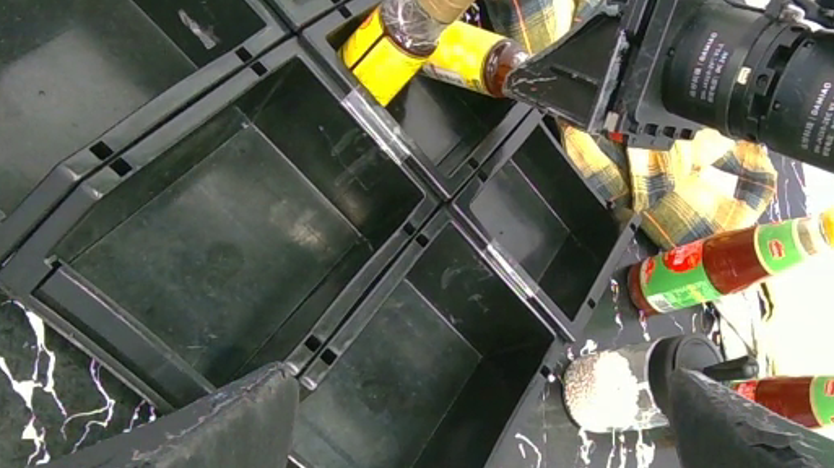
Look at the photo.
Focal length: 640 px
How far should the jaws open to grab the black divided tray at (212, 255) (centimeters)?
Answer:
12.0 centimetres
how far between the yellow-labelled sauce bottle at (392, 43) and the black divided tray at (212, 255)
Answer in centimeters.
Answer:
15.6 centimetres
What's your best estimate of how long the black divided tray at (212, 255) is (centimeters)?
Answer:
17.7 centimetres
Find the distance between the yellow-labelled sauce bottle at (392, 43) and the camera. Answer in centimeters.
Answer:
33.7 centimetres
